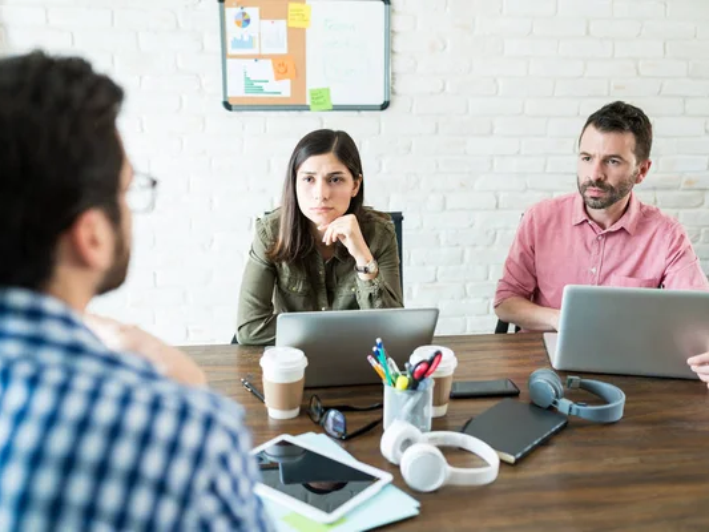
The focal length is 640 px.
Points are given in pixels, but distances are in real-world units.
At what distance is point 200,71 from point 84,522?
217 centimetres

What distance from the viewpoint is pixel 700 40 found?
260 cm

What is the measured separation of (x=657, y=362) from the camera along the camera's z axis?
1.32m

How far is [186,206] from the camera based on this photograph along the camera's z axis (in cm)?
250

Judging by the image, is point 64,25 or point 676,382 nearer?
point 676,382

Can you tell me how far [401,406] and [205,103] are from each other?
1.72 metres

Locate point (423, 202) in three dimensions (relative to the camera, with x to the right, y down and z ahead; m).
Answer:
(0.28, -0.26, 2.62)

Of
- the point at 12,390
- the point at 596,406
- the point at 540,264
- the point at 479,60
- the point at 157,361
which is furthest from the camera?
the point at 479,60

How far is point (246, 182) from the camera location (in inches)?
98.6

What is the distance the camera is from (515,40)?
2.52 meters

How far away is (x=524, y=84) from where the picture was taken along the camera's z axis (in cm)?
256

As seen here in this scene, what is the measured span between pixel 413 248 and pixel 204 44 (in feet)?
3.71

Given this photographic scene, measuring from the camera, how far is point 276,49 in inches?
93.7

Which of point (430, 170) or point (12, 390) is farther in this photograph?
point (430, 170)

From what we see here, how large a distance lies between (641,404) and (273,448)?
2.31 ft

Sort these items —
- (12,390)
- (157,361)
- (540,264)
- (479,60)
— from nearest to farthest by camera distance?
1. (12,390)
2. (157,361)
3. (540,264)
4. (479,60)

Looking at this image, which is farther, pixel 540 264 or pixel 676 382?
pixel 540 264

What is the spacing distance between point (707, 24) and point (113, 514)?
288 centimetres

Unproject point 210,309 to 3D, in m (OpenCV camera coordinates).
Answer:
(-0.59, 0.18, 2.61)

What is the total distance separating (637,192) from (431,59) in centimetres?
103

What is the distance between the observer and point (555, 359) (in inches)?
54.0

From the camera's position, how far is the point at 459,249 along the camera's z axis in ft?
8.80

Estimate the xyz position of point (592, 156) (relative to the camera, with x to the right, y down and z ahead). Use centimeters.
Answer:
(71, -33, 193)
